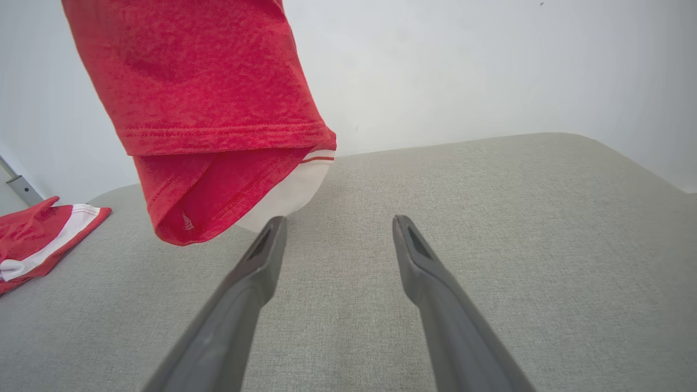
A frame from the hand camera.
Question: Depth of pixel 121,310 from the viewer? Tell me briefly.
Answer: Pixel 121,310 is at a depth of 27.2 centimetres.

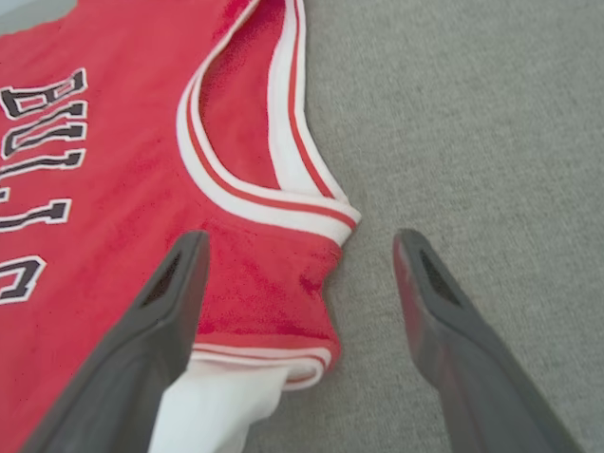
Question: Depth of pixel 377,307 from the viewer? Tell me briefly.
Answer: Pixel 377,307 is at a depth of 17.5 centimetres.

